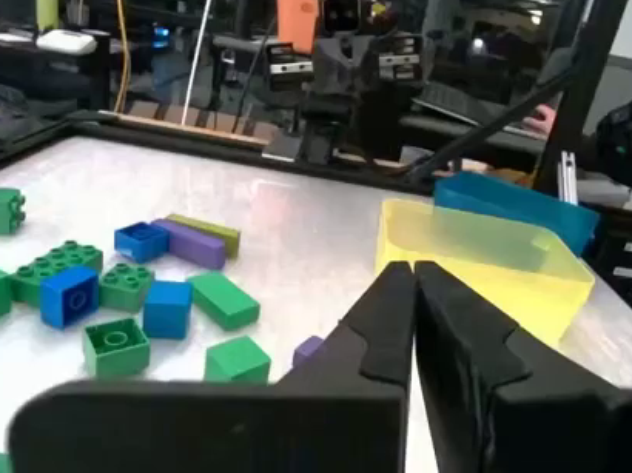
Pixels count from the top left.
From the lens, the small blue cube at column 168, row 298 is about 351 millimetres away.
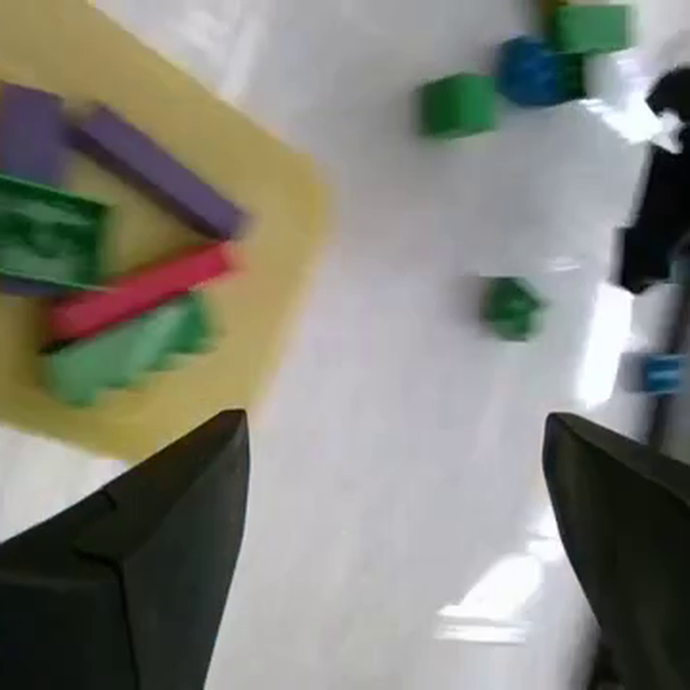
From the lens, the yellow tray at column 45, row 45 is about 244 millimetres away.
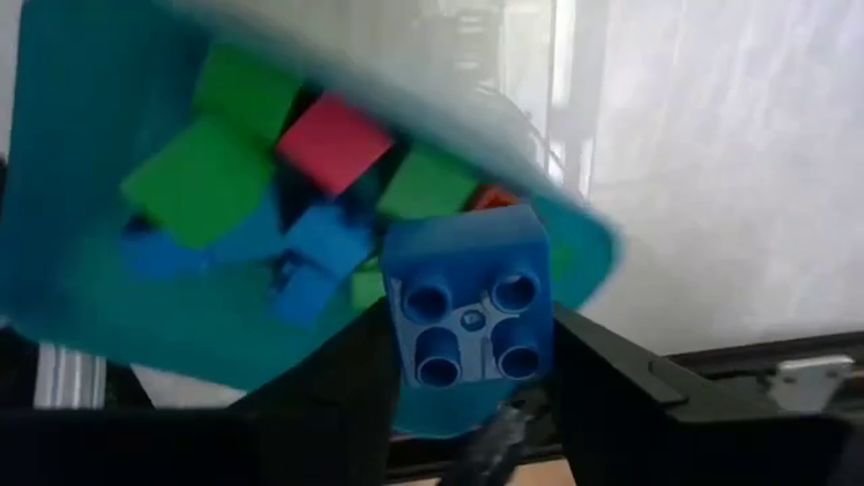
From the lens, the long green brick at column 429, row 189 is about 176 millimetres away.
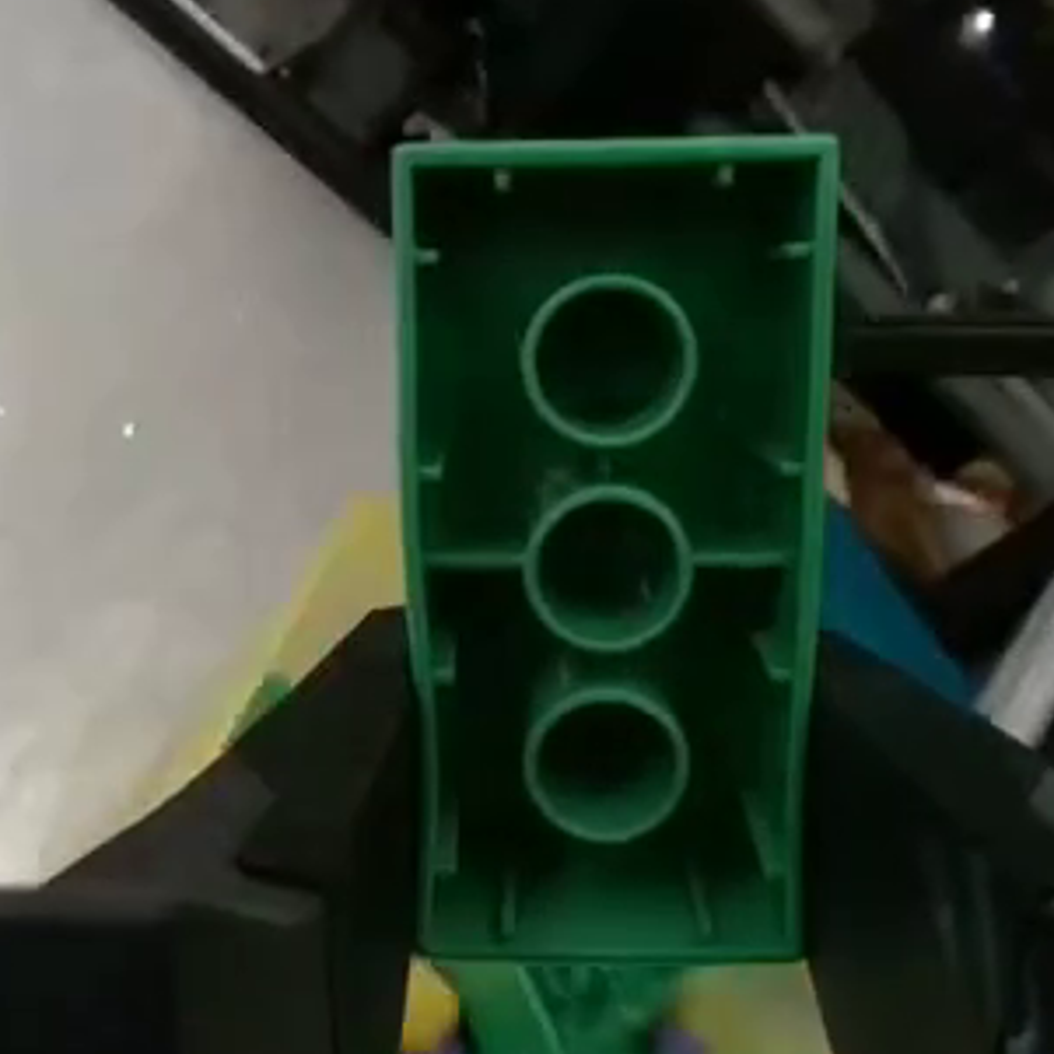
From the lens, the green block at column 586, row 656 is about 93 millimetres away.
